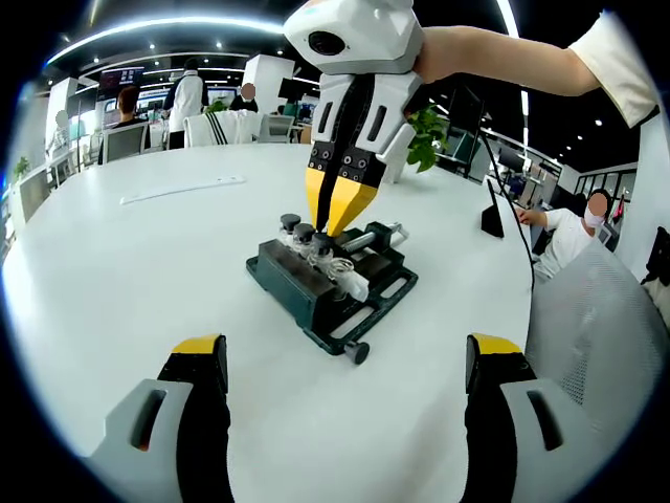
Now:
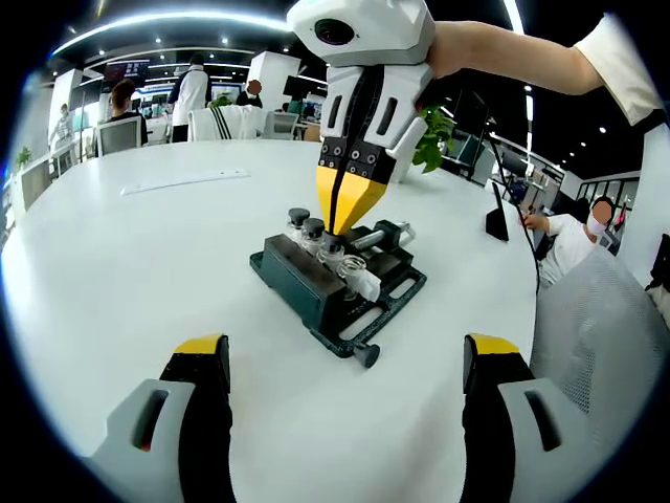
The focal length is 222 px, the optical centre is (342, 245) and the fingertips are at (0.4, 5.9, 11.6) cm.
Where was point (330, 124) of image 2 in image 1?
[320, 129]
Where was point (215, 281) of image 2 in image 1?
[212, 285]
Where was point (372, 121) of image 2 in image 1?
[363, 127]
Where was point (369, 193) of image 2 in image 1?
[360, 196]
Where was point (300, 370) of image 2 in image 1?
[294, 367]
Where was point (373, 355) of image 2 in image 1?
[362, 352]
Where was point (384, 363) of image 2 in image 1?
[375, 361]
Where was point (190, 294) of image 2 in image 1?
[188, 299]
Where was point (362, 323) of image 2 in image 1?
[353, 322]
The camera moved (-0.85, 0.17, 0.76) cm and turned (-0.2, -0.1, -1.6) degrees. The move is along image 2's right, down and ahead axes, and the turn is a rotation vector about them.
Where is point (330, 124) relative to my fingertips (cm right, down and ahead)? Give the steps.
Same point in image 1: (320, 129)
Lens distortion: too large to triangulate
Depth ≈ 14.6 cm
Right of the camera ≈ -0.9 cm
Down from the camera ≈ -8.9 cm
Offset = (right, down, depth) - fingertips = (-0.9, -8.9, 14.6) - (0.4, 5.9, 11.6) = (-1.3, -14.8, 3.0) cm
Would closing now pinch that exact spot? no
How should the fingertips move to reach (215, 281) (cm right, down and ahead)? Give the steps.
Same point in image 1: (212, 285)
Lens distortion: too large to triangulate
Depth ≈ 17.5 cm
Right of the camera ≈ -11.5 cm
Down from the camera ≈ 3.3 cm
Offset = (right, down, depth) - fingertips = (-11.5, 3.3, 17.5) - (0.4, 5.9, 11.6) = (-11.9, -2.6, 5.9) cm
Would closing now pinch that exact spot? no
